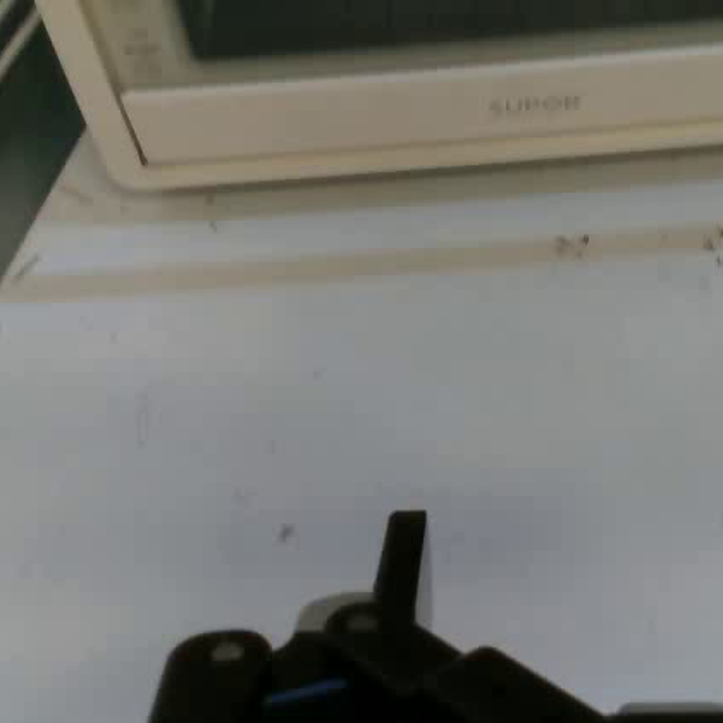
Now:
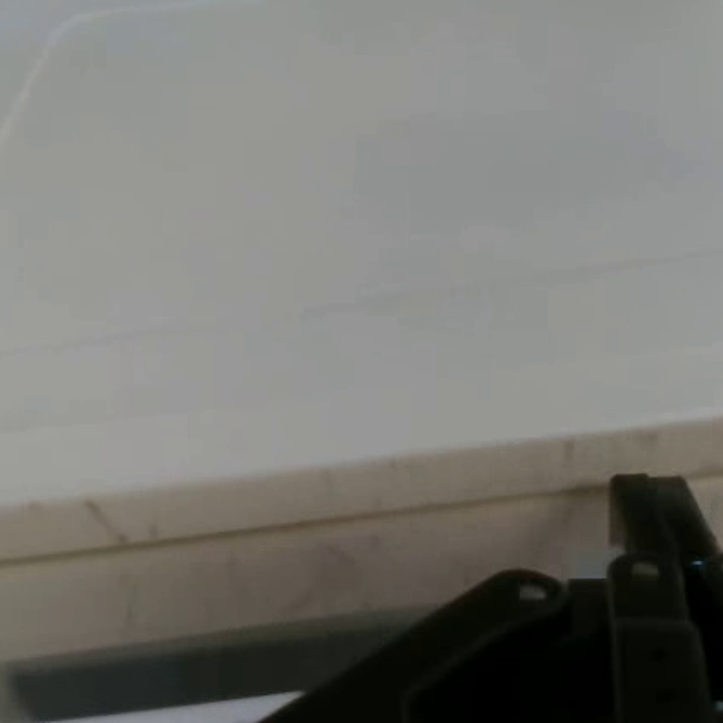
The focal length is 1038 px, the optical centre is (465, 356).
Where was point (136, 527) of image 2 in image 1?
out of view
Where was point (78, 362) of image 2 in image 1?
out of view
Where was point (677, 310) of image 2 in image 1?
out of view
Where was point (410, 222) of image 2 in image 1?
out of view
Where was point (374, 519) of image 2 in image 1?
out of view
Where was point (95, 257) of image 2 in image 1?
out of view
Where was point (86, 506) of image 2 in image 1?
out of view
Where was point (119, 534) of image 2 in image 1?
out of view
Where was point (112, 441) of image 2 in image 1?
out of view
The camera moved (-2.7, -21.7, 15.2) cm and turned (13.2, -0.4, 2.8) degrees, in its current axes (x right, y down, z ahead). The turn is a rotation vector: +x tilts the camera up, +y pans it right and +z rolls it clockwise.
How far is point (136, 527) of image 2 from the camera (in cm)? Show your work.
Match in image 1: out of view, so can't triangulate
Depth ≈ 21.0 cm
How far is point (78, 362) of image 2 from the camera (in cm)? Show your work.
Match in image 1: out of view, so can't triangulate
Depth ≈ 23.9 cm
